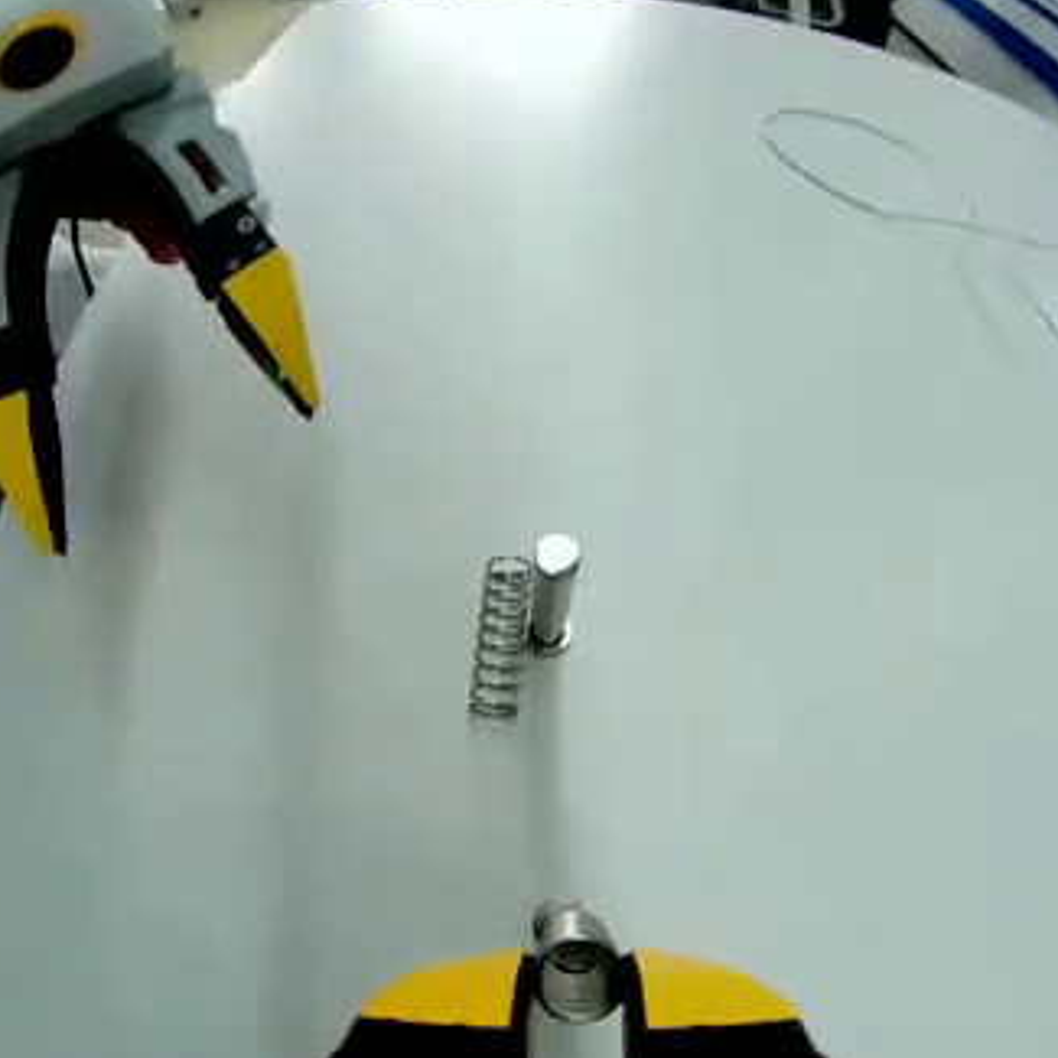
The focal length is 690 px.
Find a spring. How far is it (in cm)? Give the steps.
Position in the image: (509, 574)
Opposite edges: (493, 718), (511, 556)
Size in pixels = √((511 - 493)² + (718 - 556)²) = 163 px
True size ≈ 5.4 cm
Distance from the camera = focal length × true size / size in pixels = 690 × 5.4 / 163 = 22.9 cm
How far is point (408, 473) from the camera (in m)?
0.243
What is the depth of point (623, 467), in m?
0.253
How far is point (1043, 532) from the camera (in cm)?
26.9
